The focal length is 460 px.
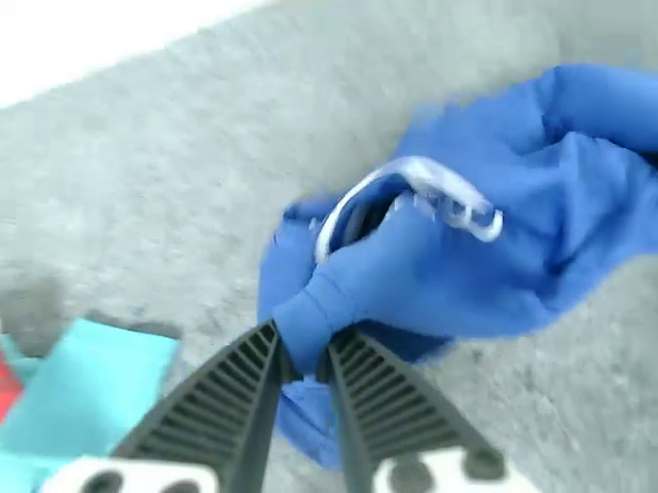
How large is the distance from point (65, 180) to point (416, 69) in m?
0.276

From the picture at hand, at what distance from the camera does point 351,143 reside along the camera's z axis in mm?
344

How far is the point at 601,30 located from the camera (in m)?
0.358

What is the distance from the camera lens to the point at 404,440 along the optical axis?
8.6cm

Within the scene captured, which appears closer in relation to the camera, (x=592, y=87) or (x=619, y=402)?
(x=592, y=87)

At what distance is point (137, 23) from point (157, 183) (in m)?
0.123

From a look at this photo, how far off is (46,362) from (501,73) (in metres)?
0.371

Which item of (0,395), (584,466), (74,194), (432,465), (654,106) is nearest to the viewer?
(432,465)

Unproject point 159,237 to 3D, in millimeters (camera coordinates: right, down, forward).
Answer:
(-119, -7, 331)

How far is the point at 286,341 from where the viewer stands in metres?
0.123

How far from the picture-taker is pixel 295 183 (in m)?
0.337

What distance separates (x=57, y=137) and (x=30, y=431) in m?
0.211

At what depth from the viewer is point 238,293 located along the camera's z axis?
1.049 ft

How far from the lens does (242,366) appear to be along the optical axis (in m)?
0.109

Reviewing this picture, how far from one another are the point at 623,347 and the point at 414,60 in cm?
25.0

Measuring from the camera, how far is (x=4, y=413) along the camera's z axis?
257 millimetres

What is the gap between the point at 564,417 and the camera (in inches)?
11.57

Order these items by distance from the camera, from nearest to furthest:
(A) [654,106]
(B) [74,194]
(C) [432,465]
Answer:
(C) [432,465] → (A) [654,106] → (B) [74,194]

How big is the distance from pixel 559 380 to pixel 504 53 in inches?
9.47

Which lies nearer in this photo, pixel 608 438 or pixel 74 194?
pixel 608 438

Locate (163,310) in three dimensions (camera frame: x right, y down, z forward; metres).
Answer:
(-0.112, 0.043, 0.319)

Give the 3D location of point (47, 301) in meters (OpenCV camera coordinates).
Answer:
(-0.193, 0.037, 0.322)
